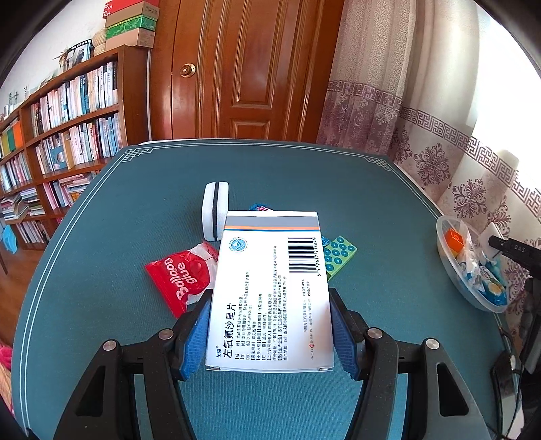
[request] the white medicine box at [271, 298], width
Answer in centimetres.
[reply] Approximately 6.2 cm.
[request] Quick one: depth of the white medicine box at [271, 298]? Answer in centimetres.
[reply] Depth: 10.4 cm.
[request] Kindly provide the distance between the white medicine box at [271, 298] and the tabletop at [135, 217]. Answer in centimetres.
[reply] Looks like 25.0 cm.
[request] The tabletop at [135, 217] — depth? Answer in centimetres.
[reply] 25.0 cm or so.
